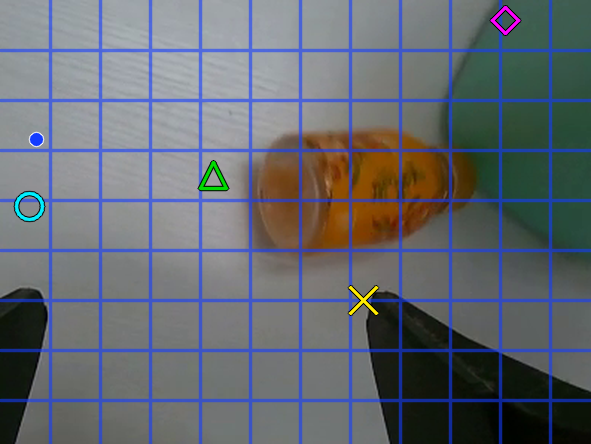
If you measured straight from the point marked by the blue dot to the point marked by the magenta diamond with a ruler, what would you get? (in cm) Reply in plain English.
The point marked by the blue dot and the point marked by the magenta diamond are 27.3 cm apart.
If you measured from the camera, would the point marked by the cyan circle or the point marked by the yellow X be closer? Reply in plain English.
Weighing the point marked by the cyan circle against the point marked by the yellow X for camera distance, the nearer is the point marked by the cyan circle.
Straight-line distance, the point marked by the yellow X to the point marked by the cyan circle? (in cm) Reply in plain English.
The estimated distance from the point marked by the cyan circle to the point marked by the yellow X is 19.9 cm.
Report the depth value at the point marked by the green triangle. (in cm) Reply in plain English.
The distance between the camera and the point marked by the green triangle comes out to 32.6 cm.
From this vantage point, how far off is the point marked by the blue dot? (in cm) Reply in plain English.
Judging by eye, the point marked by the blue dot is 29.5 cm from the camera.
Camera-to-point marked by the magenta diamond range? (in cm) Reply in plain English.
From the viewpoint of this photo, the point marked by the magenta diamond is 35.5 cm away.
